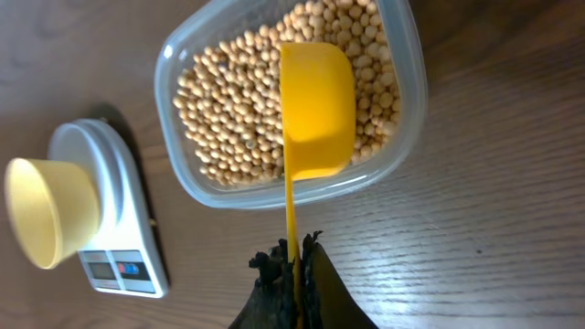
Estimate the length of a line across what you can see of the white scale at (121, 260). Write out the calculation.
True size ≈ 21.8 cm
Edges: (79, 119), (133, 294)
Size in the image = √((133 − 79)² + (294 − 119)²) = 183 px
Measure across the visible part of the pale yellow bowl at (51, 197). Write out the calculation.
True size ≈ 10.1 cm
Edges: (41, 160), (66, 257)
Size in the image = √((66 − 41)² + (257 − 160)²) = 100 px
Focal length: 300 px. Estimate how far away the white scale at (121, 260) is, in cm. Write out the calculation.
Distance = focal length × true size ÷ size in the image = 300 × 21.8 ÷ 183 = 35.7 cm
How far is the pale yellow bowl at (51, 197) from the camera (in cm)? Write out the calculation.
Distance = focal length × true size ÷ size in the image = 300 × 10.1 ÷ 100 = 30.3 cm
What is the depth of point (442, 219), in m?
0.19
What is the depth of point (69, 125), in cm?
33.7
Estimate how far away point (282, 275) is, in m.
0.08
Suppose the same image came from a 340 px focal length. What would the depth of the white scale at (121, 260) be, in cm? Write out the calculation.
Distance = focal length × true size ÷ size in the image = 340 × 21.8 ÷ 183 = 40.5 cm
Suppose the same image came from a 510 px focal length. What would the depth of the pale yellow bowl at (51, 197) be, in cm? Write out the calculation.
Distance = focal length × true size ÷ size in the image = 510 × 10.1 ÷ 100 = 51.5 cm
